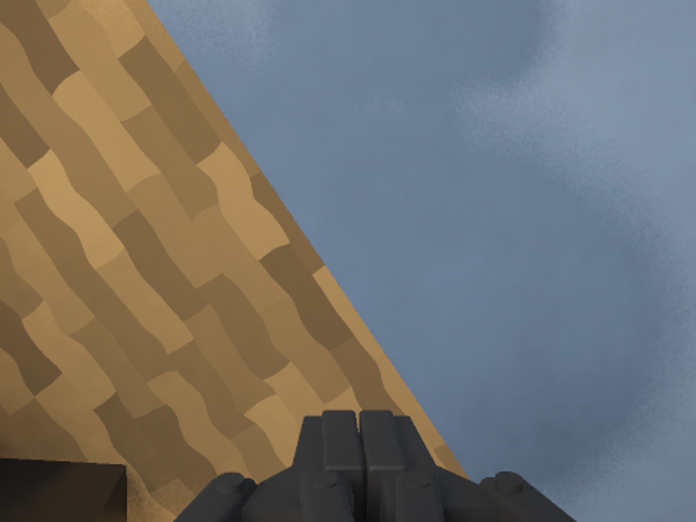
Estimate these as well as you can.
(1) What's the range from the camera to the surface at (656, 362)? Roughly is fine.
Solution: about 316 millimetres
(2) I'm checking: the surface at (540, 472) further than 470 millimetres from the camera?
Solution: nope
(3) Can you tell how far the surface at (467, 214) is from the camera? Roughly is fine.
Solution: about 298 millimetres
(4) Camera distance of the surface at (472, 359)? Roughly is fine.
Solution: about 313 millimetres
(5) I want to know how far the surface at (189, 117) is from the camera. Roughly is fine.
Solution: about 285 millimetres
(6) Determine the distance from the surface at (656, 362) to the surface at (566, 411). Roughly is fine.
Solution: about 45 millimetres
